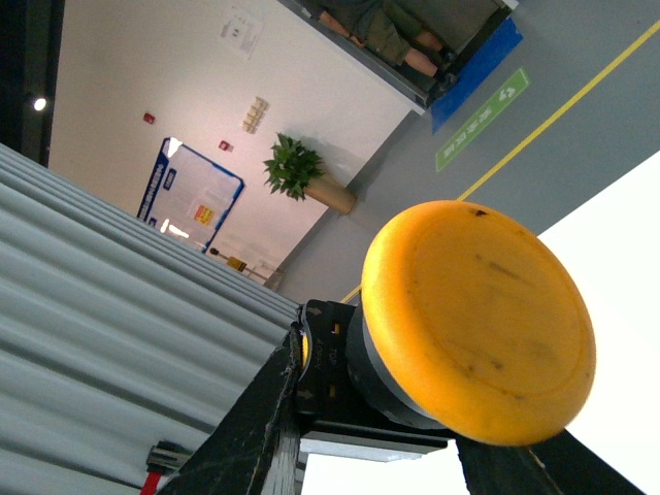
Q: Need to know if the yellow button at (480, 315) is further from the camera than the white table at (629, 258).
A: no
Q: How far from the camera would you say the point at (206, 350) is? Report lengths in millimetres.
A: 1725 millimetres
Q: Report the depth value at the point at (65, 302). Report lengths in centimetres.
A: 160.0 centimetres
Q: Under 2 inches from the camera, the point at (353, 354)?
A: no
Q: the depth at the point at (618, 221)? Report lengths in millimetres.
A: 427 millimetres
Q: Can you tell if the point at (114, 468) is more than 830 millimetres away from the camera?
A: yes
